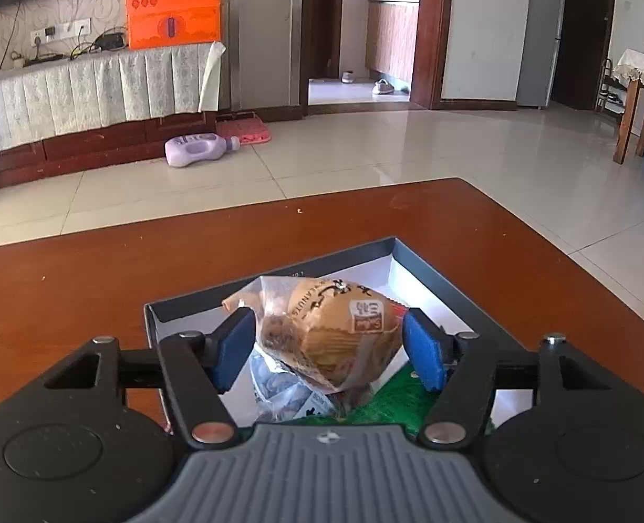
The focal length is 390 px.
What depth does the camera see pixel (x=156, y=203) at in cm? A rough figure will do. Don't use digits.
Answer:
one hundred thirty-three centimetres
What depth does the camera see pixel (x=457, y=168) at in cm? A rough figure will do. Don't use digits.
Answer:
one hundred sixty-seven centimetres
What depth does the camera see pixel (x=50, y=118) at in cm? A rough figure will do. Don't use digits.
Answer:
one hundred thirty-three centimetres
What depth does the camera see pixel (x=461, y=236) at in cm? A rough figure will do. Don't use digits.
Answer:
thirty-five centimetres
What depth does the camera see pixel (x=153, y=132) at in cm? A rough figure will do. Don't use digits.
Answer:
one hundred fifty-eight centimetres
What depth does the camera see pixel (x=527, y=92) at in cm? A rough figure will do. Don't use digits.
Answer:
two hundred seventy-five centimetres
